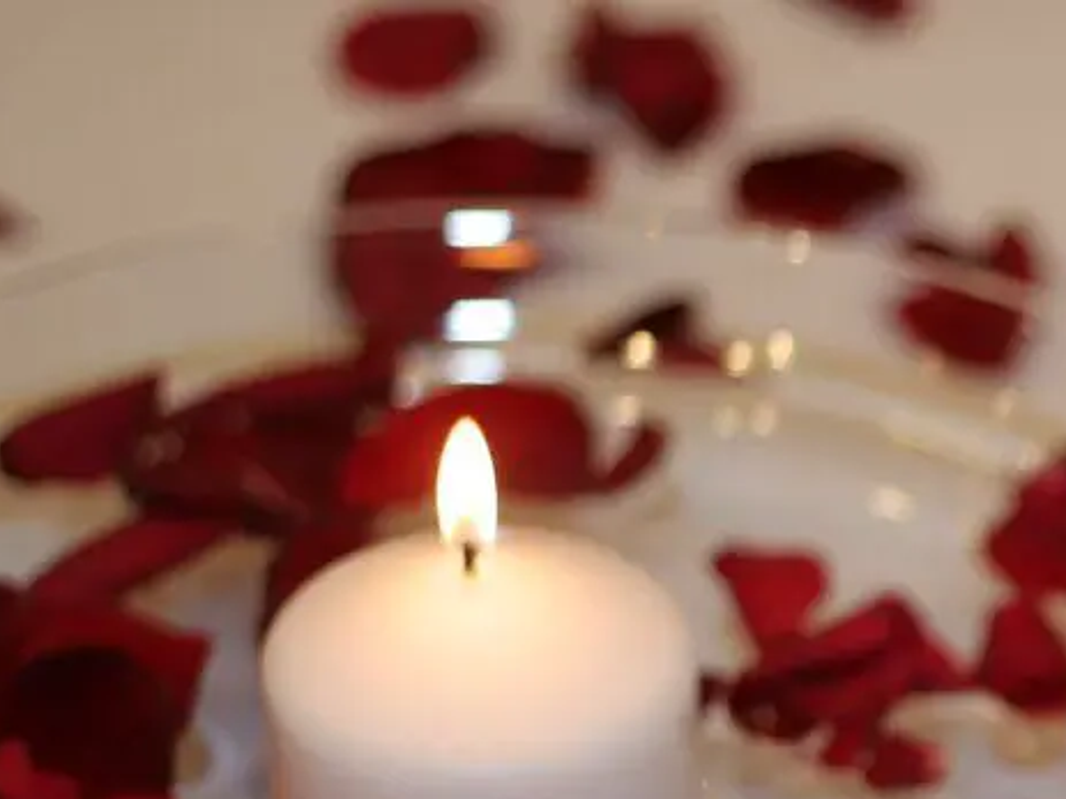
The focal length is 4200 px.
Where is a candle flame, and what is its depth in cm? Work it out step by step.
Location: (466, 491)
Endpoints: (463, 420), (468, 556)
Apparent size = sqrt((468 - 463)^2 + (556 - 420)^2) = 136 px
True size: about 1.7 cm
Depth = focal length * true size / apparent size = 4200 * 1.7 / 136 = 52.5 cm
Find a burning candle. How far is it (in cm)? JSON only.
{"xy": [484, 747], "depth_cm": 52.7}
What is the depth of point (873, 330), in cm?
64.1
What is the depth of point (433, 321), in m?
0.635
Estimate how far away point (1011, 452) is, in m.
0.640
